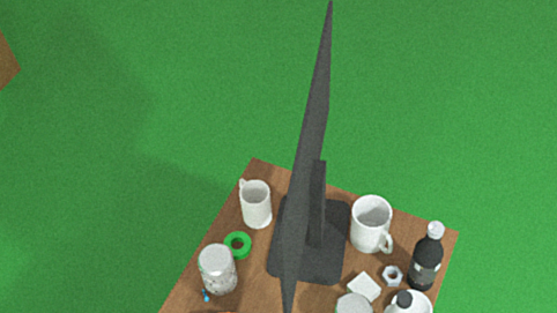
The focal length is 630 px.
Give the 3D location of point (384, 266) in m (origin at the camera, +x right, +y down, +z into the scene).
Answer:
(0.238, 0.247, 1.410)

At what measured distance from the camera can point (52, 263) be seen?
2.428 metres

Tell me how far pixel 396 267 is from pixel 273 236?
289 mm

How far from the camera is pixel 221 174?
2637mm

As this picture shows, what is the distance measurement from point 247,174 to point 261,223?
15.7 cm

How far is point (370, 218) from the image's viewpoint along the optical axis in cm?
146.6

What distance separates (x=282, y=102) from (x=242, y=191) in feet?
4.821

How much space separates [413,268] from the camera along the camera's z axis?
131.3 centimetres

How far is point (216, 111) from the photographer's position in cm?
284.4

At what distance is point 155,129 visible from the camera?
2795 millimetres

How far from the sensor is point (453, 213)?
2481mm

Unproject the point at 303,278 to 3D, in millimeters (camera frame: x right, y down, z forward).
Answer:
(56, 271, 1390)

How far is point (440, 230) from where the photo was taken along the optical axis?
47.11 inches
